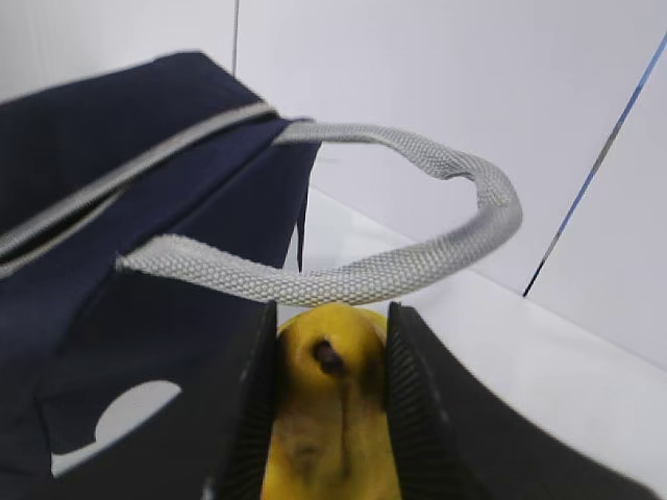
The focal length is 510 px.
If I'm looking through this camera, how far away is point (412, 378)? Its depth is about 9.0 centimetres.
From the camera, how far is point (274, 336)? It's roughly 10.6 centimetres from the lens.
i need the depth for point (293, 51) That's 54.4 centimetres.
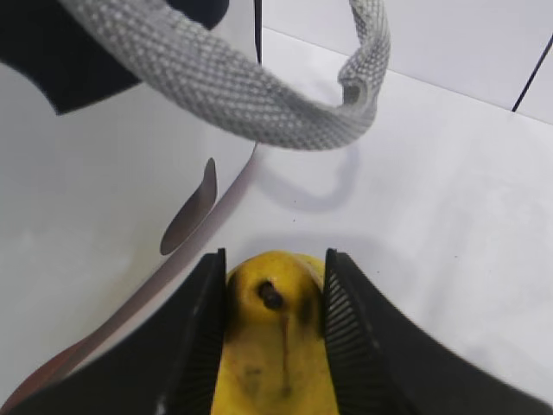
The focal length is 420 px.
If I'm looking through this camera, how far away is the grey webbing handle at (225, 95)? Its depth is about 8.6 centimetres.
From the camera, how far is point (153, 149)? It's roughly 15.2 centimetres from the lens.
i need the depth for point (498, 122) That's 36.6 centimetres.
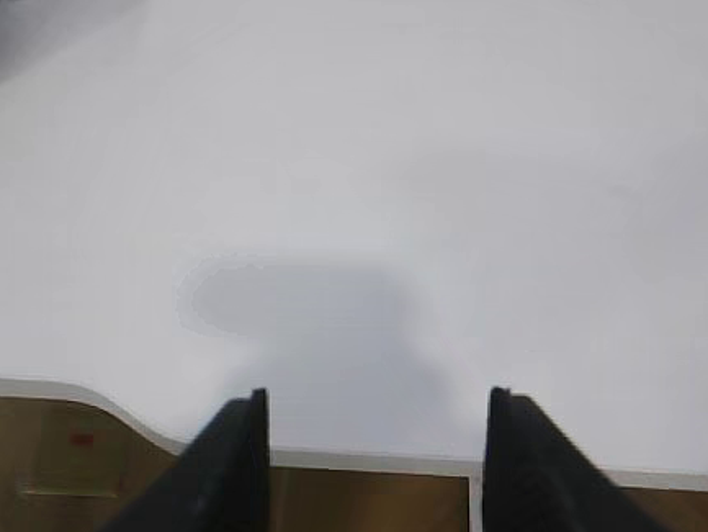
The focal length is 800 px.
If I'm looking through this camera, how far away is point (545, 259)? Its depth is about 38.7 centimetres.
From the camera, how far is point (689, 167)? It's roughly 43.1 centimetres from the lens.
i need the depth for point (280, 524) That's 110.5 centimetres.
